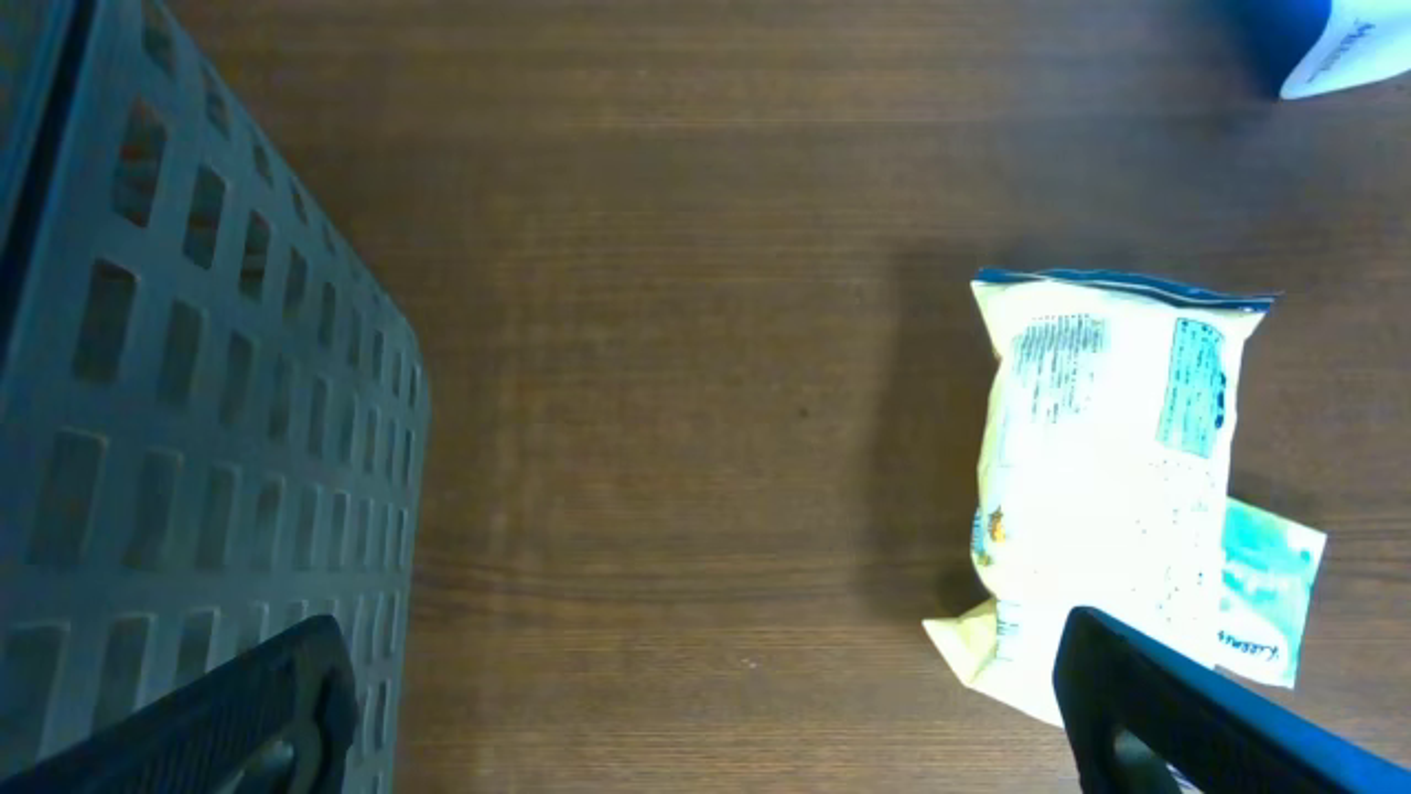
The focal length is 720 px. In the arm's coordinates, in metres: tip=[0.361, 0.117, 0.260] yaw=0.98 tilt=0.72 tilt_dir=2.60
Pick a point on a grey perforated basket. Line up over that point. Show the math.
Grey perforated basket: at (217, 400)
Spot straight below the gripper: (730, 608)
Offset right in the picture ≈ -0.131 m
Offset up in the picture ≈ 0.055 m
Picture right, in the arm's axes = (cos(yaw), sin(yaw)) = (cos(0.98), sin(0.98)) = (0.557, 0.830)
Picture up, in the arm's axes = (-sin(yaw), cos(yaw)) = (-0.830, 0.557)
Move = offset right * picture right + offset up * picture up = -0.131 * (0.557, 0.830) + 0.055 * (-0.830, 0.557) = (-0.119, -0.078) m
Target = tip + move = (0.361, 0.117) + (-0.119, -0.078) = (0.242, 0.039) m
Length of the move = sqrt((-0.119)^2 + (-0.078)^2) = 0.142 m
Lined up already (within 0.02 m)? 0.142 >= 0.02, so no
